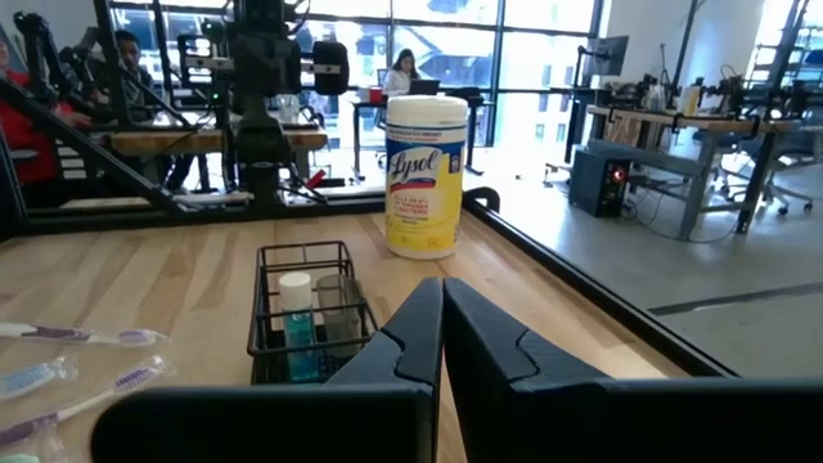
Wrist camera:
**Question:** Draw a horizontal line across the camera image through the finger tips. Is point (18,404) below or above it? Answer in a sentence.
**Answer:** In the camera image, point (18,404) is below the finger tips.

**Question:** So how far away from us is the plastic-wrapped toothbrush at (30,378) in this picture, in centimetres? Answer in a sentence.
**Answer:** The picture puts the plastic-wrapped toothbrush at (30,378) at a depth of 32.4 cm.

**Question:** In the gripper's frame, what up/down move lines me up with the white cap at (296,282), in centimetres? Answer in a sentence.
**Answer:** The up/down move of the end effector in its own frame that lines it up with the white cap at (296,282) is 9.0 cm down.

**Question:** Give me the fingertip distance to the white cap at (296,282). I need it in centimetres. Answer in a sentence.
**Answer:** From the fingertips, the distance to the white cap at (296,282) comes to 21.8 cm.

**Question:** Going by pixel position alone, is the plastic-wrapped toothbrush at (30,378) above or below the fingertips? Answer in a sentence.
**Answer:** The plastic-wrapped toothbrush at (30,378) appears below the fingertips in the shot.

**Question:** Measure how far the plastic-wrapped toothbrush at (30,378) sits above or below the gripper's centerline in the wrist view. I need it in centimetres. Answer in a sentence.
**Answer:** In the wrist camera image, the vertical offset of the plastic-wrapped toothbrush at (30,378) from the gripper's pointing line is 17.0 cm down.

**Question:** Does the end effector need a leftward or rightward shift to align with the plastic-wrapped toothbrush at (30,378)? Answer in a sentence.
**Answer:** To line up with the plastic-wrapped toothbrush at (30,378), the gripper must shift left.

